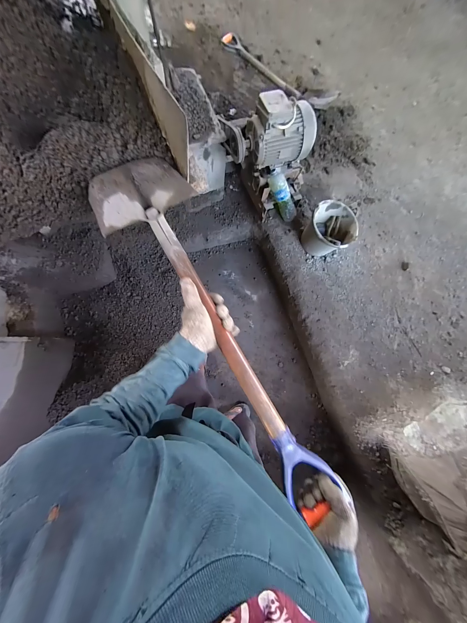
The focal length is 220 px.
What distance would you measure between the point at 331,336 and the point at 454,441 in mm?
655

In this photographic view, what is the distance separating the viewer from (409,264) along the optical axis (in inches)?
52.13

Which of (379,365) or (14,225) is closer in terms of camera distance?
(14,225)

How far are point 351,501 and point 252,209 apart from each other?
1.326 metres

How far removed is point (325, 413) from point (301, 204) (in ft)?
4.078

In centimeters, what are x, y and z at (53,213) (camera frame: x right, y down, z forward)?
(-43.1, -23.3, 53.3)

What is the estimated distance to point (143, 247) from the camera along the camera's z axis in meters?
1.312

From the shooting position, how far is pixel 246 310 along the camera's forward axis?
4.478ft

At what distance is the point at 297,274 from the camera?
1229 mm

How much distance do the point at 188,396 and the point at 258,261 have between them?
3.281 ft

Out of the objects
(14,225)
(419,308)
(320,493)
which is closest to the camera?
(320,493)

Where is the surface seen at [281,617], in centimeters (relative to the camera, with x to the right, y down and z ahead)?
(2.4, 15.6, 11.4)

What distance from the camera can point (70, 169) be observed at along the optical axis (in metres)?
0.513

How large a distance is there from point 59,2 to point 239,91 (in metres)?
1.048

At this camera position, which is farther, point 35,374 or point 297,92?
point 297,92

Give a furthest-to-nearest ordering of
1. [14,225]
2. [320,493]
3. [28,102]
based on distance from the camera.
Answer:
[28,102] → [14,225] → [320,493]

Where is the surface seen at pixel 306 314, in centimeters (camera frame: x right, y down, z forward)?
(39.4, 1.5, 120.2)

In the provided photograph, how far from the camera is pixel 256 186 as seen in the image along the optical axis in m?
1.171

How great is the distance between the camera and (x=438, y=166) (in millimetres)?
1399

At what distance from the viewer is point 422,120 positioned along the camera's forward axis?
5.079 ft

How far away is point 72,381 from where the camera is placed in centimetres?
102.1

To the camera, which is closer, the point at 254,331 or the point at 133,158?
the point at 133,158

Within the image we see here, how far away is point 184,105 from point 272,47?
3.588 ft
